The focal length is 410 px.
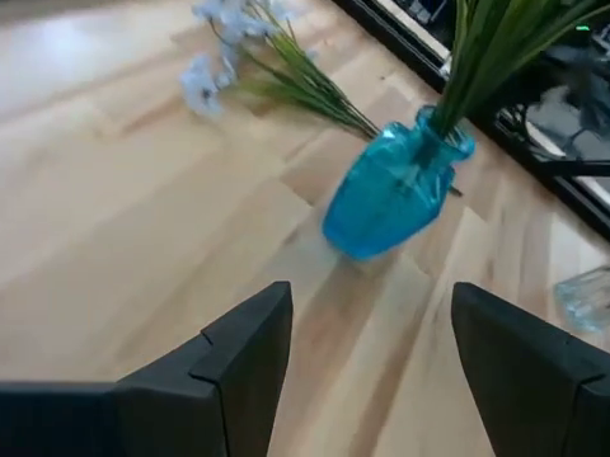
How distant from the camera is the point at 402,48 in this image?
0.621m

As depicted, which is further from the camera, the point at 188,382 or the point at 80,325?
the point at 80,325

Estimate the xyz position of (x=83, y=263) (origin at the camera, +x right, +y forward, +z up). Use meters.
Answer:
(-0.128, 0.248, -0.020)

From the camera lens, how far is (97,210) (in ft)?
0.886

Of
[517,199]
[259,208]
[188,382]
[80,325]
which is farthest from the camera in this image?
[517,199]

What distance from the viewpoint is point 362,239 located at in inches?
12.50

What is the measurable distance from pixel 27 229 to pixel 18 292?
3.9 centimetres

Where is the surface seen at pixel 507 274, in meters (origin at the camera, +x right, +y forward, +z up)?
(0.223, 0.434, -0.051)

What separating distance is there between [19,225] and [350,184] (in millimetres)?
203

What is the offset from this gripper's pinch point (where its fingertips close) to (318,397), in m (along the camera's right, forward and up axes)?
(-0.011, 0.156, -0.090)

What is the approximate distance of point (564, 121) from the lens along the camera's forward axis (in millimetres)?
2852

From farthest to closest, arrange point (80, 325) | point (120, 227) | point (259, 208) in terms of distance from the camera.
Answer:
point (259, 208)
point (120, 227)
point (80, 325)

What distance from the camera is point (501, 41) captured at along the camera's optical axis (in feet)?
0.714

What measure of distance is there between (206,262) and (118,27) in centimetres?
24.0

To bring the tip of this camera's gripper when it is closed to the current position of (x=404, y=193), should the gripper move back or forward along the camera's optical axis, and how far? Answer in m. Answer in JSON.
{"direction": "forward", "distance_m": 0.170}

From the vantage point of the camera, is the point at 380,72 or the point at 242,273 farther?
the point at 380,72

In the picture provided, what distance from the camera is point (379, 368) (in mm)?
296

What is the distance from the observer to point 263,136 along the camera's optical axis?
0.381 metres

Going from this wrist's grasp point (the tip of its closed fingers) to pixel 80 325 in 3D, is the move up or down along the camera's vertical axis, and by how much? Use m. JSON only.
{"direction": "down", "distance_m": 0.032}

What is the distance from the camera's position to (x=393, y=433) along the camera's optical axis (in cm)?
27.2

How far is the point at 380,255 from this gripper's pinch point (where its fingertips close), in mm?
259

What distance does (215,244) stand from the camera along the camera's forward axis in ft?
0.966

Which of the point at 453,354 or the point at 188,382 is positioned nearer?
the point at 188,382

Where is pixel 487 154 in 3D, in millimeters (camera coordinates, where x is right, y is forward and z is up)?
(267, 582, 109)

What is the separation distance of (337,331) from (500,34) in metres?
0.216

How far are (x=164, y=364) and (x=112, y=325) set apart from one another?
194 millimetres

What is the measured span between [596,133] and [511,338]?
346.8cm
